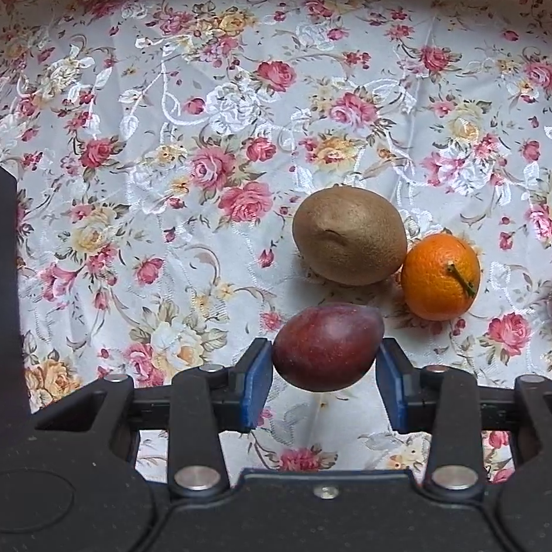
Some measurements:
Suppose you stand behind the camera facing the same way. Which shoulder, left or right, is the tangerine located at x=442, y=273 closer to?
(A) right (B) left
(A) right
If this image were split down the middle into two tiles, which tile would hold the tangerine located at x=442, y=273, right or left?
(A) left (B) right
(B) right
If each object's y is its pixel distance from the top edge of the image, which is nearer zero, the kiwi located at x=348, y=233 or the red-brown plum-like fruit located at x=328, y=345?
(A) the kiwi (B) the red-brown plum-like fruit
(A) the kiwi
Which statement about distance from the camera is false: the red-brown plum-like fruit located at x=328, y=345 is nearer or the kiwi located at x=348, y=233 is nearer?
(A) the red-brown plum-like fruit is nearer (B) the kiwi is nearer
(B) the kiwi is nearer
